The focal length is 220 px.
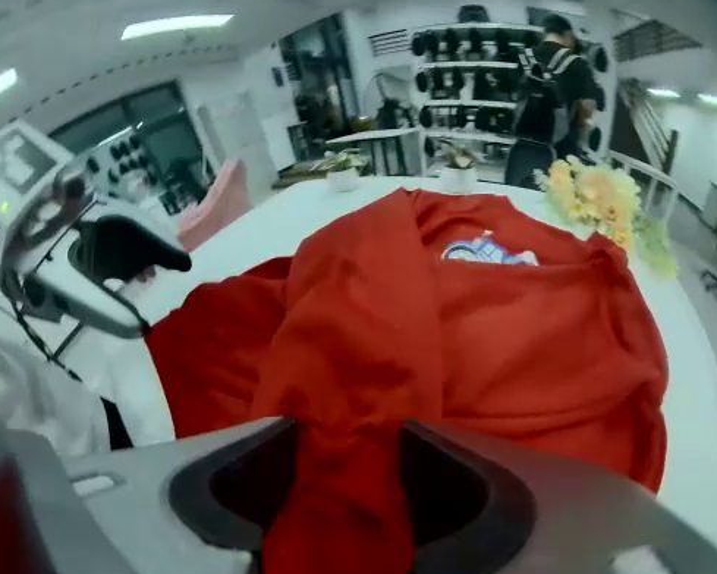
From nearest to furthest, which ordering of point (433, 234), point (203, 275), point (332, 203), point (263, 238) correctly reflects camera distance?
point (433, 234) < point (203, 275) < point (263, 238) < point (332, 203)

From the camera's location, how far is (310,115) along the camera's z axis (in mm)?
4513

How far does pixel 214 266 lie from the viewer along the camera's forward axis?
0.31 m

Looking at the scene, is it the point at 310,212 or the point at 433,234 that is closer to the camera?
the point at 433,234

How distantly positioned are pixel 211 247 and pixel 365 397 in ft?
1.35

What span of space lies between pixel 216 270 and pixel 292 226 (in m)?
0.14

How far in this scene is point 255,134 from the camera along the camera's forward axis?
11.253 ft

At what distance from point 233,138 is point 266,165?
774 millimetres

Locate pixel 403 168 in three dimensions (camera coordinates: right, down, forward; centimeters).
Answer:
(49.1, -128.0, 226.1)

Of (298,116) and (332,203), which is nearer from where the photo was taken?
(332,203)

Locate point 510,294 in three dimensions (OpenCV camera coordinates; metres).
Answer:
(0.104, 0.003, 0.136)

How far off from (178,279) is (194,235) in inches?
52.76

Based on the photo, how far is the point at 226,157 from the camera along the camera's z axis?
10.171 feet

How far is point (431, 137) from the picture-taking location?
92.16 inches

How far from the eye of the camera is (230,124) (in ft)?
9.81

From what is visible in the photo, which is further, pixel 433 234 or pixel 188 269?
pixel 433 234

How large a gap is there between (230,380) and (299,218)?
31.6 cm

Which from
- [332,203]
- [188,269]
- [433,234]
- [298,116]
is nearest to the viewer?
[188,269]

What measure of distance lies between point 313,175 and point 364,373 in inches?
160.53

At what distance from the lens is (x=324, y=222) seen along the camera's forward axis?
353 millimetres

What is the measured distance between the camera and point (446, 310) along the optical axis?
13.4 cm

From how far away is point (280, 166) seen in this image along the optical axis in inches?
159.15

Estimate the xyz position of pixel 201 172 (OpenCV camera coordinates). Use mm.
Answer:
(-2747, -2122, 3264)
